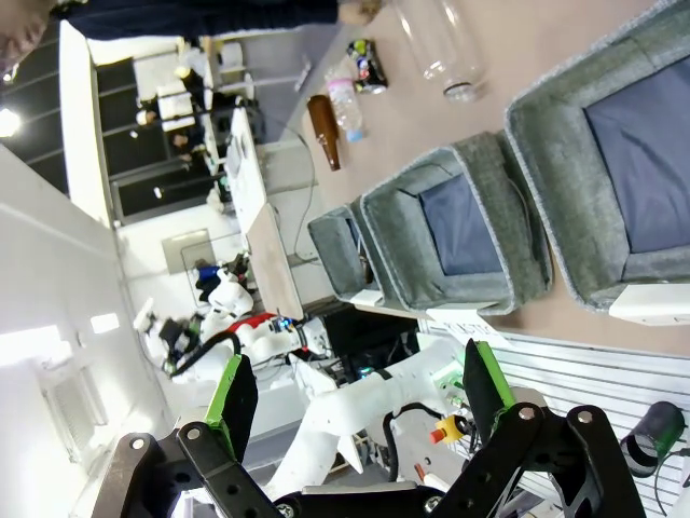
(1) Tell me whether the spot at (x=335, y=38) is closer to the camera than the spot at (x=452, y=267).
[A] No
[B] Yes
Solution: A
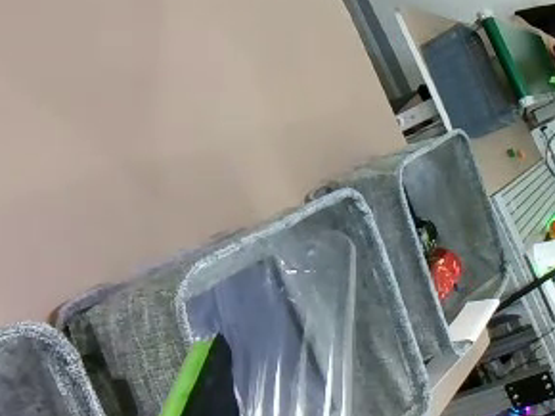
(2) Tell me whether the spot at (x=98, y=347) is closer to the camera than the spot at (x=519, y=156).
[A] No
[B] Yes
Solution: B
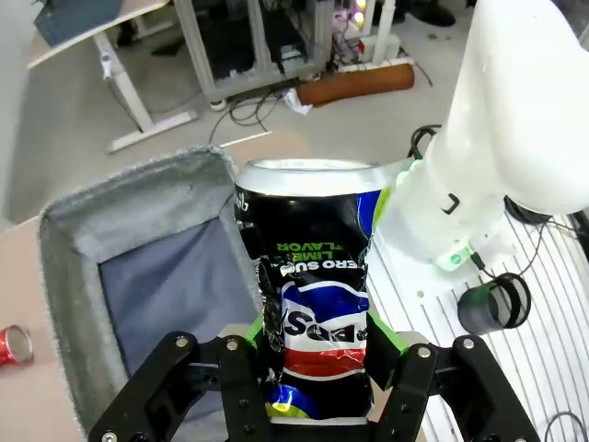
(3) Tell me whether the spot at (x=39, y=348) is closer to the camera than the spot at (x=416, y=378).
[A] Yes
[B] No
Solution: B
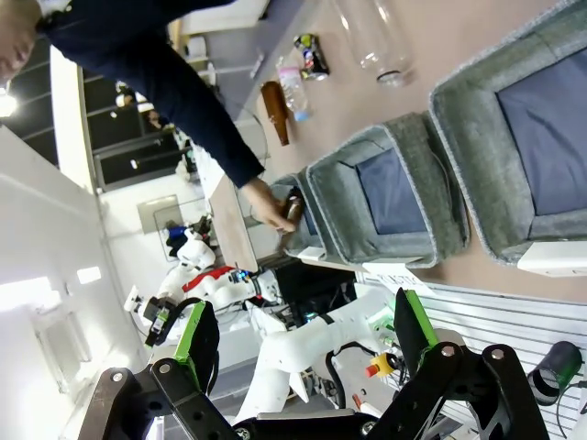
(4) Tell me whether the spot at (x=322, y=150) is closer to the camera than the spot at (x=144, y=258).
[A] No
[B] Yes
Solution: B
